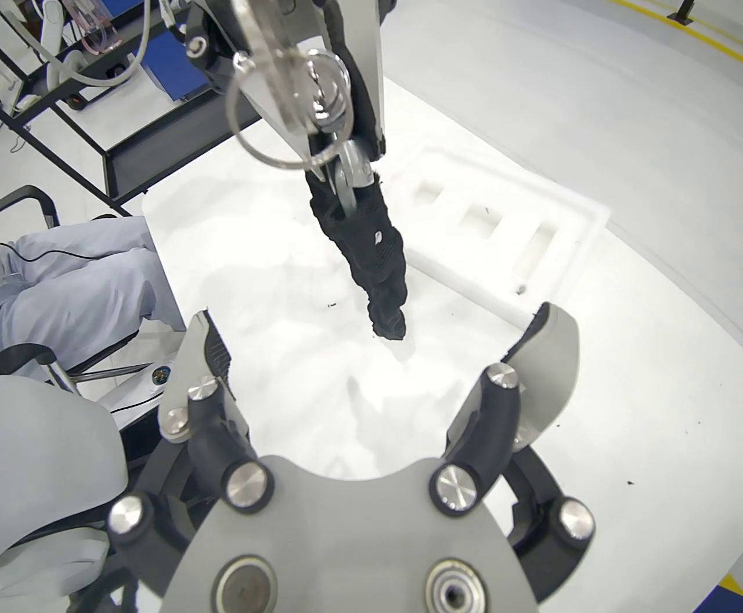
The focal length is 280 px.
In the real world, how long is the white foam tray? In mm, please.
303 mm

